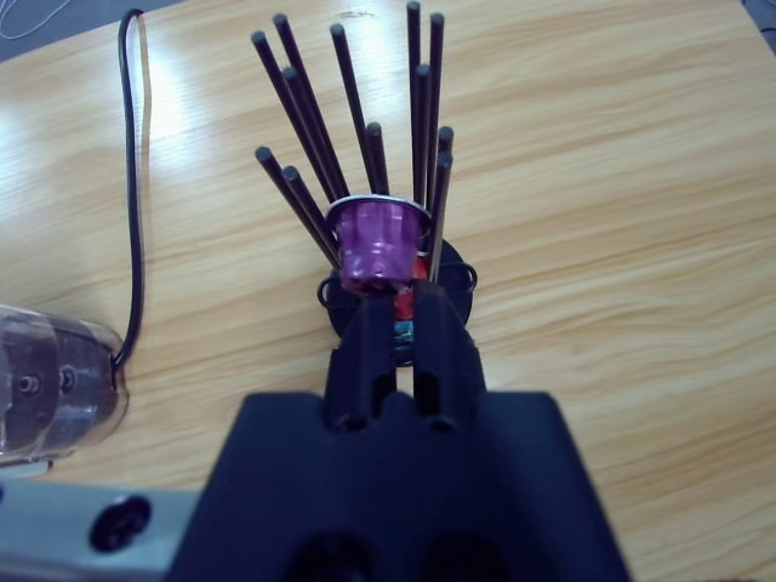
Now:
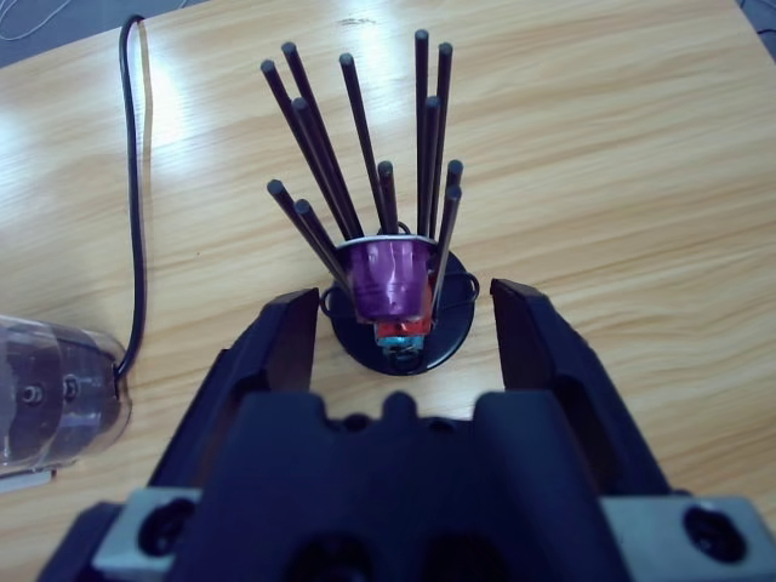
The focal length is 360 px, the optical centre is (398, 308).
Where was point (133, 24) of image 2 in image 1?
[133, 18]
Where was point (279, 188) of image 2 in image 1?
[267, 155]
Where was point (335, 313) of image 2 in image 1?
[332, 304]
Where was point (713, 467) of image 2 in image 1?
[713, 460]
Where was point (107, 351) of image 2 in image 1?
[104, 341]
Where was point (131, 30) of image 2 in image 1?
[130, 24]
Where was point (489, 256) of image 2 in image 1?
[487, 248]
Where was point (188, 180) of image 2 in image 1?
[186, 172]
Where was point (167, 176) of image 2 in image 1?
[165, 168]
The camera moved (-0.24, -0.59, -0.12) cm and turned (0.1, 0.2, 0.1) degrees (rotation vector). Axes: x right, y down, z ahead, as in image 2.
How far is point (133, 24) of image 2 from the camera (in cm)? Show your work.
In image 1: (133, 18)
Lens distortion: too large to triangulate
Estimated depth ≈ 35.4 cm
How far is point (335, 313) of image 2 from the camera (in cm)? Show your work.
In image 1: (332, 304)
Lens distortion: small
Corrected for the turn = (332, 304) rotated by (-0.1, -0.2, -0.1) degrees = (331, 305)
Shift in y = 305 − 313 = -8 px, too small to triangulate
Estimated depth ≈ 27.3 cm
